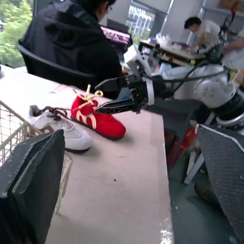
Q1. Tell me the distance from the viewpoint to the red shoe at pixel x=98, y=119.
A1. 49.7 cm from the camera.

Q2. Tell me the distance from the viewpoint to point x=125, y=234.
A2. 30.6 cm from the camera.

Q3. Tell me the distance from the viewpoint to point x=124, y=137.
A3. 53.9 cm from the camera.

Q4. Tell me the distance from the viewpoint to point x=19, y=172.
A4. 6.1 cm from the camera.

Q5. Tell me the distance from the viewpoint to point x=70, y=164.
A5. 26.6 cm from the camera.

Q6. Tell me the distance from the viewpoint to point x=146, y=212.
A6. 35.2 cm from the camera.

